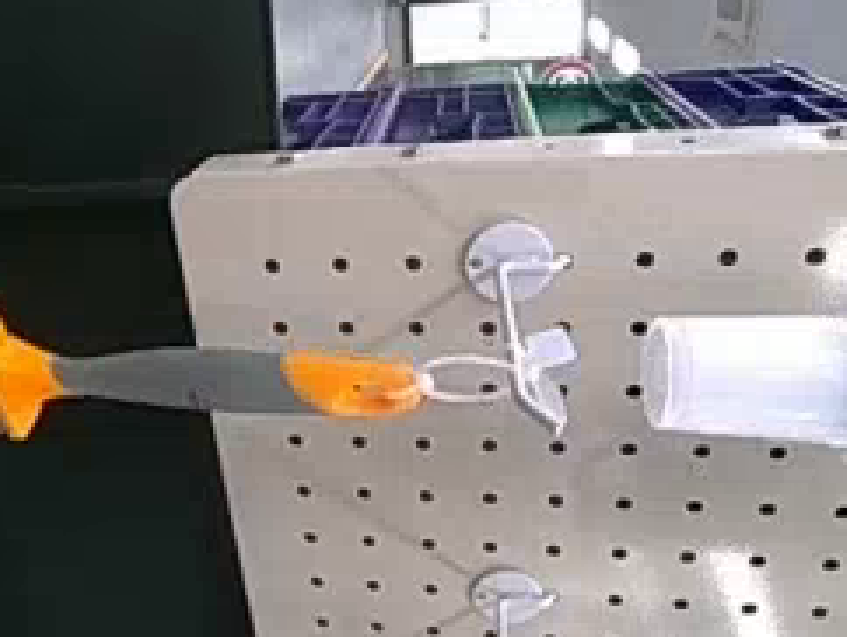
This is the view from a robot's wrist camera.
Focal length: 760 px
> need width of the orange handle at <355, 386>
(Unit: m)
0.017 m.
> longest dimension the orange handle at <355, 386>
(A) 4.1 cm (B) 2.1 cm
(A) 4.1 cm
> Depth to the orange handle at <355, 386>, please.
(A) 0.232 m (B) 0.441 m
(A) 0.232 m
